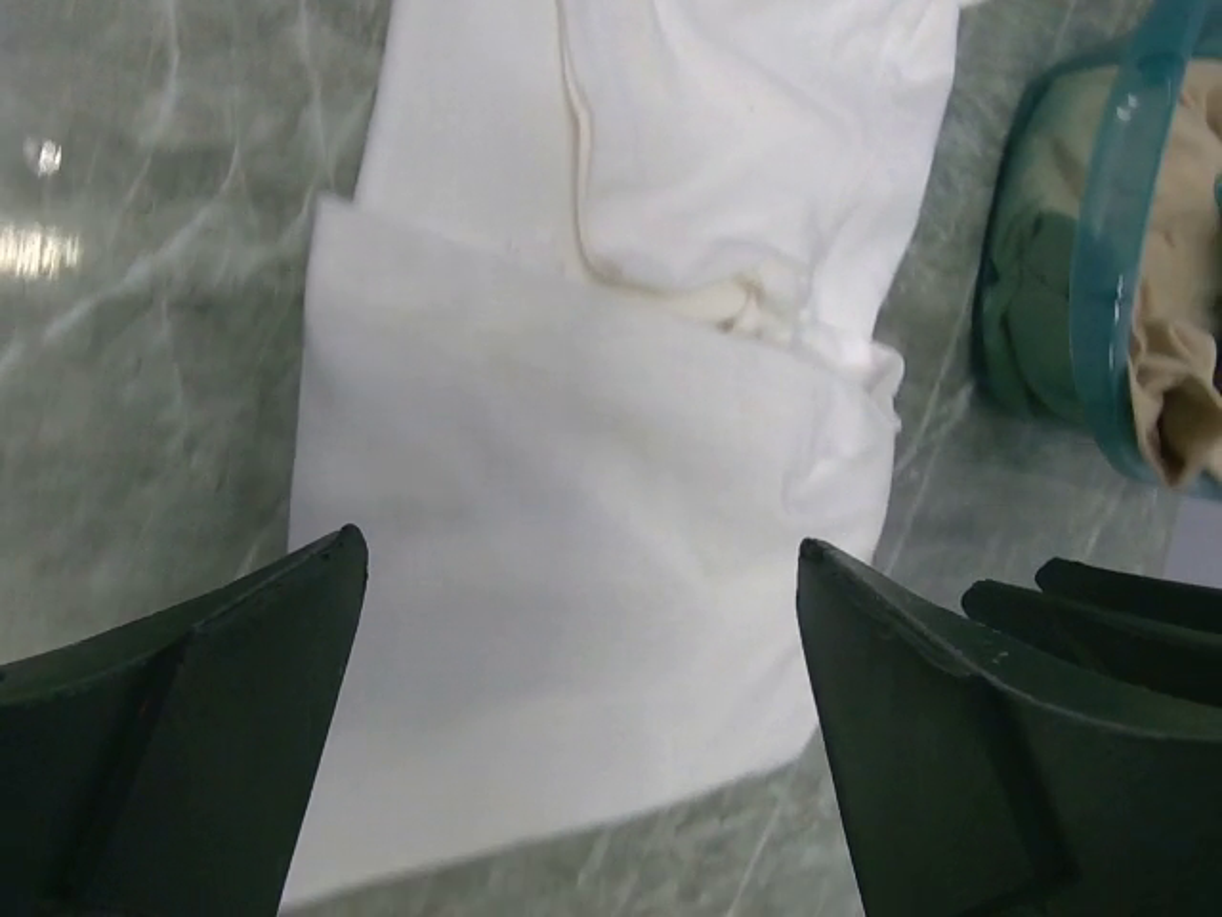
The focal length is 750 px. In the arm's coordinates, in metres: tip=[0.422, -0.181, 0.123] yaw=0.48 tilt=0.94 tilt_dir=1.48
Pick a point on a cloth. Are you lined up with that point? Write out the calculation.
Cloth: at (571, 480)
Going straight down, the gripper lands at: (389, 479)
Error right in the image ~ 0.068 m
Error up in the image ~ -0.006 m
Image right, in the arm's axes = (cos(yaw), sin(yaw)) = (cos(0.48), sin(0.48)) = (0.887, 0.462)
Image up, in the arm's axes = (-sin(yaw), cos(yaw)) = (-0.462, 0.887)
Move = error right * image right + error up * image up = 0.068 * (0.887, 0.462) + (-0.006) * (-0.462, 0.887) = (0.063, 0.026) m
New position = tip + move = (0.422, -0.181) + (0.063, 0.026) = (0.485, -0.155) m
Length of the move = sqrt(0.063**2 + 0.026**2) = 0.068 m
Lined up (within 0.02 m)? 0.068 >= 0.02, so no
